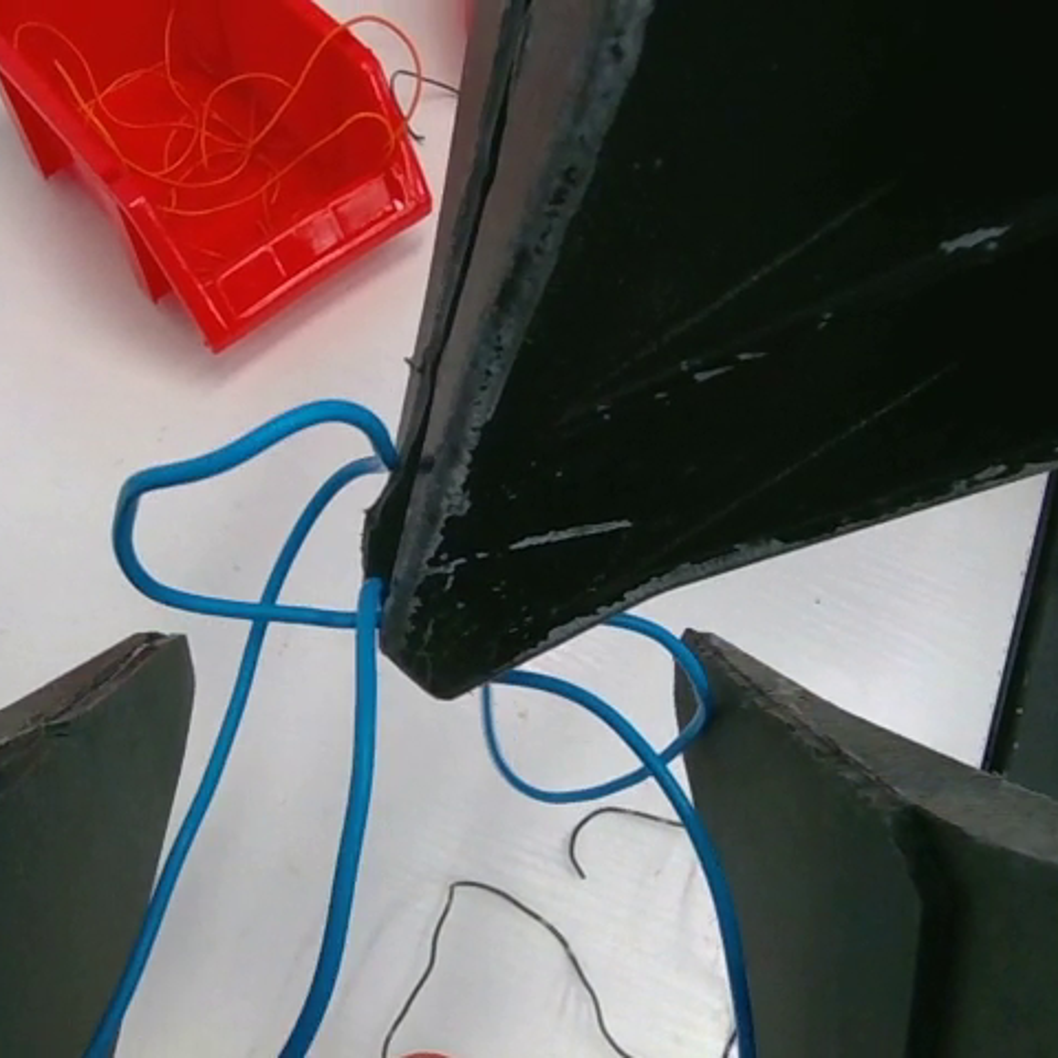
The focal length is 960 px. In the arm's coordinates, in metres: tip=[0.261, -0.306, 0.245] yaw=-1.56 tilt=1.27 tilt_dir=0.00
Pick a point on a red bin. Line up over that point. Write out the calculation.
Red bin: at (214, 109)
Where the gripper would land: (428, 657)
Error right in the image ≈ -0.097 m
Error up in the image ≈ 0.320 m
Image right, in the arm's axes = (cos(yaw), sin(yaw)) = (cos(-1.56), sin(-1.56)) = (0.011, -1.000)
Image up, in the arm's axes = (-sin(yaw), cos(yaw)) = (1.000, 0.011)
Move = error right × image right + error up × image up = -0.097 × (0.011, -1.000) + 0.320 × (1.000, 0.011) = (0.319, 0.101) m
New position = tip + move = (0.261, -0.306) + (0.319, 0.101) = (0.580, -0.205) m
Distance to move = √(0.319² + 0.101²) = 0.335 m
Lined up before moving (within 0.02 m)? 0.335 ≥ 0.02, so no
